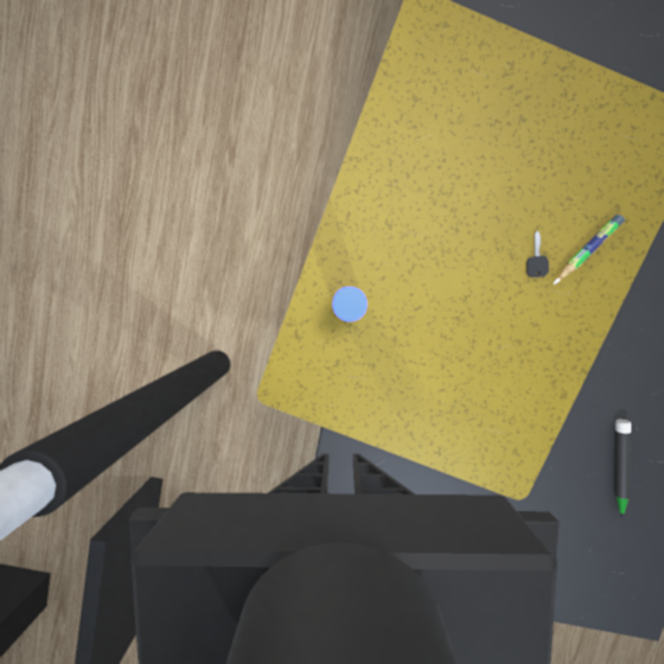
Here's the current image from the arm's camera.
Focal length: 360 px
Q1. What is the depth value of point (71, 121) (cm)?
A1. 109.1

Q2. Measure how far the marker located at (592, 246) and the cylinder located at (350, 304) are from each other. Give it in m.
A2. 0.297

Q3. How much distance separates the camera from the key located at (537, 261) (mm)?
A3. 432

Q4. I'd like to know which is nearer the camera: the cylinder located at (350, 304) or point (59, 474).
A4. cylinder located at (350, 304)

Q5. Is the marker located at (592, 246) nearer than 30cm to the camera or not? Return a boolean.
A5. false

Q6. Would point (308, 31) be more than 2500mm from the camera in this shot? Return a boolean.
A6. false

